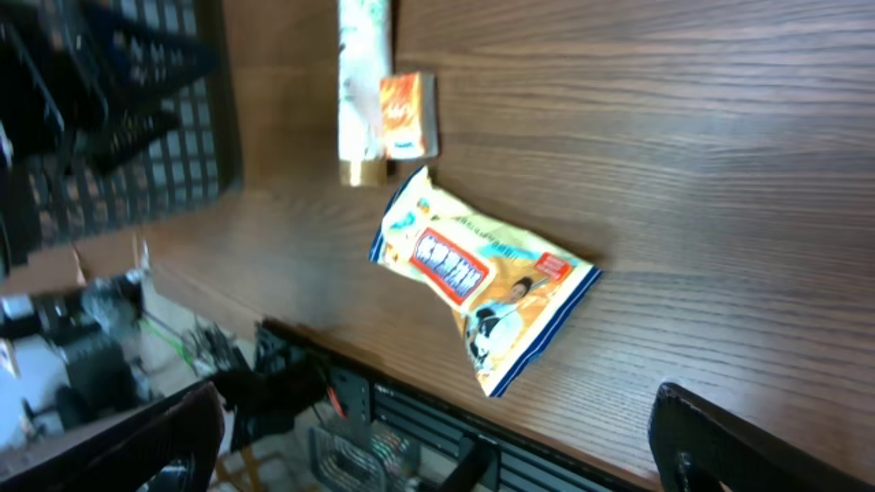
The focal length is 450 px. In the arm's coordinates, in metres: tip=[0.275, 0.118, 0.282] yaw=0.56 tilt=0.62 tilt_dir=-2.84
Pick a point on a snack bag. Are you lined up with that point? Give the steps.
Snack bag: pixel (486, 280)
Where the gripper would land if lowered straight down: (659, 203)
Gap right in the picture ~ -0.115 m
Gap up in the picture ~ -0.071 m
Picture right, in the arm's axes = (cos(yaw), sin(yaw)) = (cos(0.56), sin(0.56)) = (0.847, 0.531)
Picture up, in the arm's axes = (-sin(yaw), cos(yaw)) = (-0.531, 0.847)
Move = gap right * picture right + gap up * picture up = -0.115 * (0.847, 0.531) + (-0.071) * (-0.531, 0.847) = (-0.060, -0.121) m
New position = tip + move = (0.275, 0.118) + (-0.060, -0.121) = (0.215, -0.003) m
Length of the move = sqrt((-0.060)**2 + (-0.121)**2) = 0.135 m
Lined up (within 0.02 m)? 0.135 >= 0.02, so no
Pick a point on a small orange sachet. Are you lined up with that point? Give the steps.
Small orange sachet: pixel (408, 115)
Where the gripper would land if lowered straight down: (659, 203)
Gap right in the picture ~ -0.213 m
Gap up in the picture ~ 0.061 m
Picture right, in the arm's axes = (cos(yaw), sin(yaw)) = (cos(0.56), sin(0.56)) = (0.847, 0.531)
Picture up, in the arm's axes = (-sin(yaw), cos(yaw)) = (-0.531, 0.847)
Move = gap right * picture right + gap up * picture up = -0.213 * (0.847, 0.531) + 0.061 * (-0.531, 0.847) = (-0.213, -0.061) m
New position = tip + move = (0.275, 0.118) + (-0.213, -0.061) = (0.062, 0.057) m
Length of the move = sqrt((-0.213)**2 + (-0.061)**2) = 0.222 m
Lined up (within 0.02 m)? 0.222 >= 0.02, so no
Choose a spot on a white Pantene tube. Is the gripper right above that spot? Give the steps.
White Pantene tube: pixel (362, 82)
Where the gripper would land if lowered straight down: (659, 203)
Gap right in the picture ~ -0.262 m
Gap up in the picture ~ 0.091 m
Picture right, in the arm's axes = (cos(yaw), sin(yaw)) = (cos(0.56), sin(0.56)) = (0.847, 0.531)
Picture up, in the arm's axes = (-sin(yaw), cos(yaw)) = (-0.531, 0.847)
Move = gap right * picture right + gap up * picture up = -0.262 * (0.847, 0.531) + 0.091 * (-0.531, 0.847) = (-0.270, -0.062) m
New position = tip + move = (0.275, 0.118) + (-0.270, -0.062) = (0.005, 0.056) m
Length of the move = sqrt((-0.270)**2 + (-0.062)**2) = 0.277 m
Lined up (within 0.02 m)? 0.277 >= 0.02, so no
